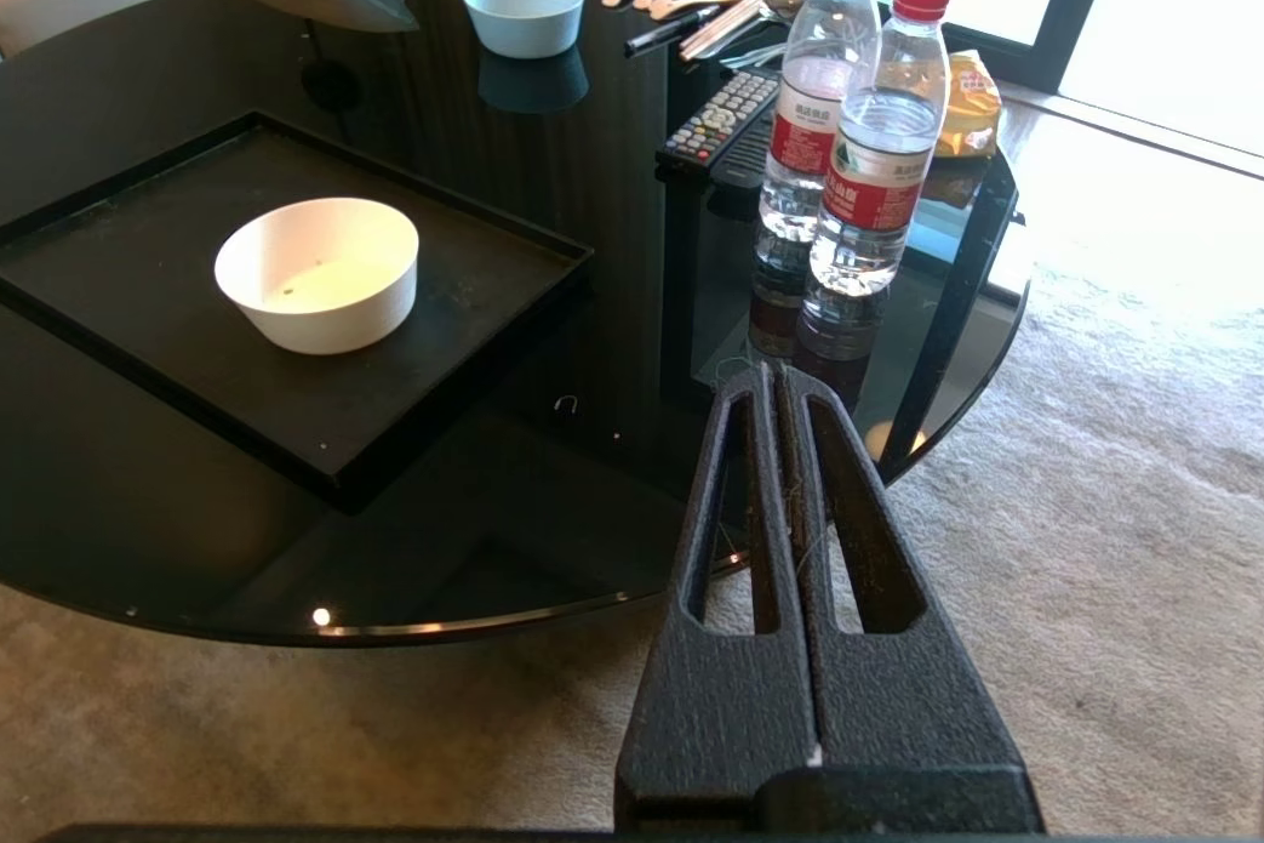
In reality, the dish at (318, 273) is 116 mm wide.
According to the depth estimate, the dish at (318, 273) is 526 mm from the camera.
